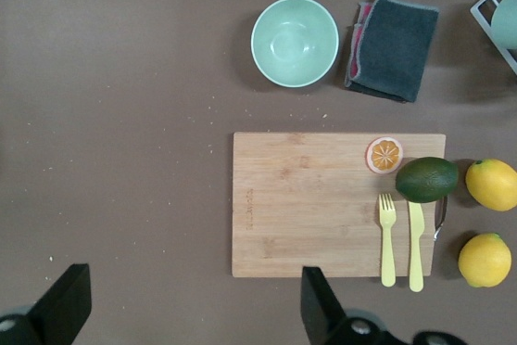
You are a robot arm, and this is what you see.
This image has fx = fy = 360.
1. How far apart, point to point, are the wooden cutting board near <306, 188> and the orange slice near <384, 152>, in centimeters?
13.0 centimetres
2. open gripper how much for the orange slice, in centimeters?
5.6 centimetres
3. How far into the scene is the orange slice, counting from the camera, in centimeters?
54.7 centimetres
